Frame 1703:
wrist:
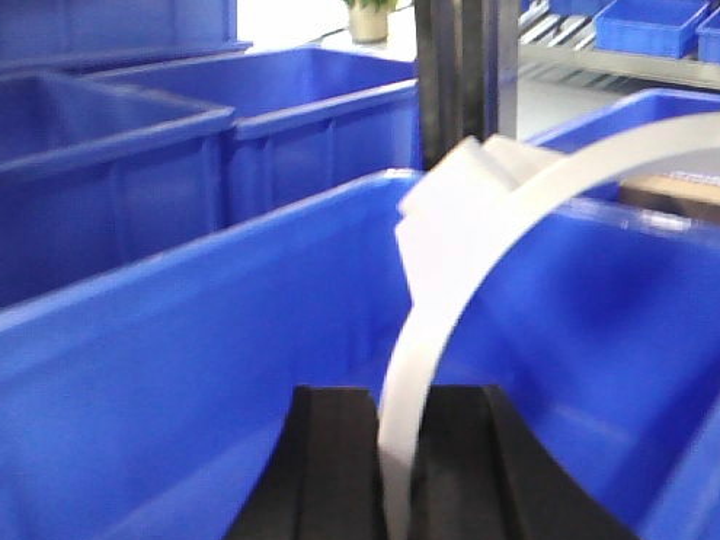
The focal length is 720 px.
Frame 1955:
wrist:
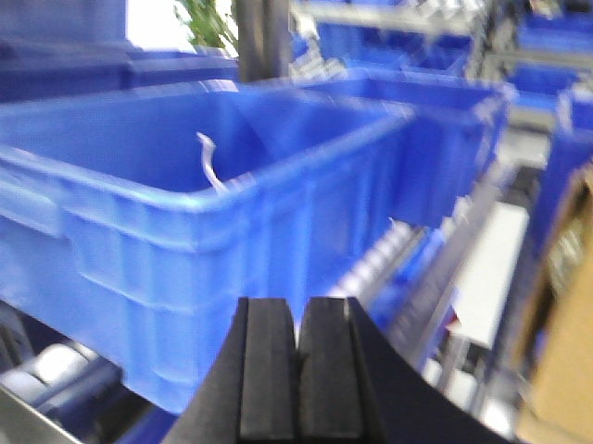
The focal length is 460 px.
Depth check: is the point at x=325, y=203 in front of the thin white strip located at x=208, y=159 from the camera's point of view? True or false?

true

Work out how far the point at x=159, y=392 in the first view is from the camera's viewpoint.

45.6cm

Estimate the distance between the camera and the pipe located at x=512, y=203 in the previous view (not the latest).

11.6cm

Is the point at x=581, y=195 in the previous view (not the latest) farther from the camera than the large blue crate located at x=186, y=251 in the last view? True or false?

true

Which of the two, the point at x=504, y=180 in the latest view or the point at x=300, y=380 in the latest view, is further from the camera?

the point at x=504, y=180 in the latest view

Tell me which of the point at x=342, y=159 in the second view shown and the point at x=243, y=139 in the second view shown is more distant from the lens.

the point at x=243, y=139 in the second view shown

